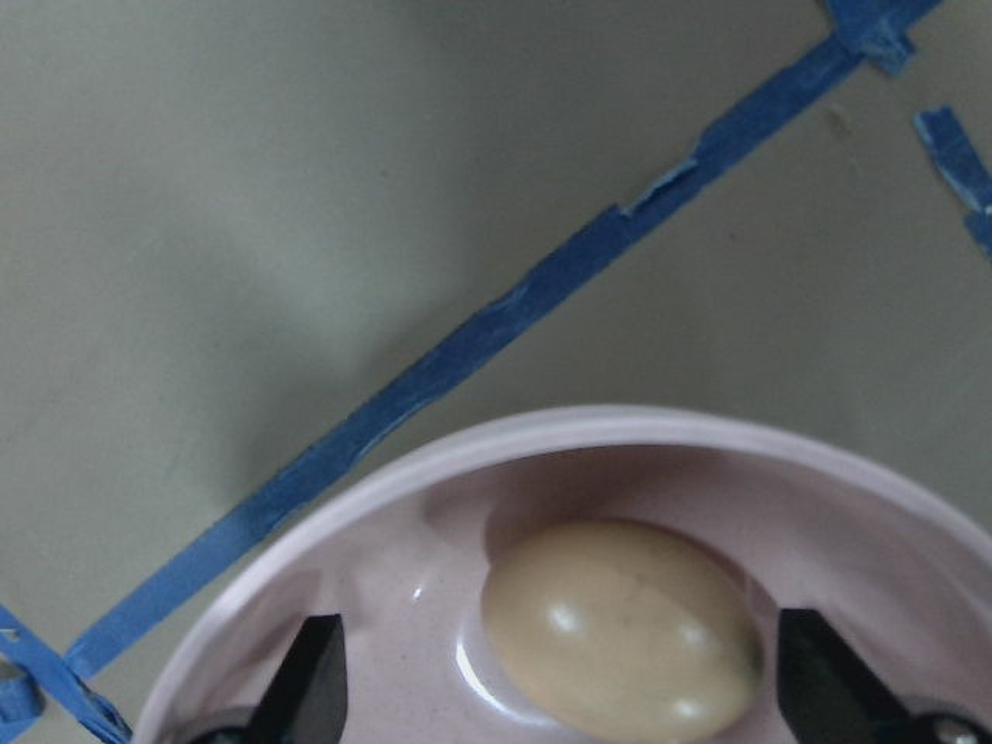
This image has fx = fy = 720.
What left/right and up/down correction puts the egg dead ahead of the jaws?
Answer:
right 1.0 centimeters, then up 1.0 centimeters
